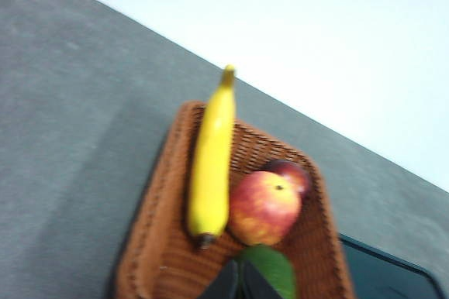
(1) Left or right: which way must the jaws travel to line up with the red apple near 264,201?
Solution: Right.
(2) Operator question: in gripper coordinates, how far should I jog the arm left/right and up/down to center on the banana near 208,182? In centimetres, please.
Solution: Left 3.0 centimetres, then down 4.2 centimetres.
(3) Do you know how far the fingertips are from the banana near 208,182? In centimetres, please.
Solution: Approximately 21.6 centimetres.
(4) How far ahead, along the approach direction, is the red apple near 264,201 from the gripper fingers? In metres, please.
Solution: Approximately 0.194 metres.
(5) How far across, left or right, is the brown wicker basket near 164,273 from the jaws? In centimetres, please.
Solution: Left 6.3 centimetres.
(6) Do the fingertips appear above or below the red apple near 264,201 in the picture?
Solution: Below.
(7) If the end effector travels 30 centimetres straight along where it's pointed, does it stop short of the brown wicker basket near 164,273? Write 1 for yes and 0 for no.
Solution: 0
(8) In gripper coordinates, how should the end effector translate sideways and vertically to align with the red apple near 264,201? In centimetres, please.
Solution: Right 2.1 centimetres, then down 5.6 centimetres.
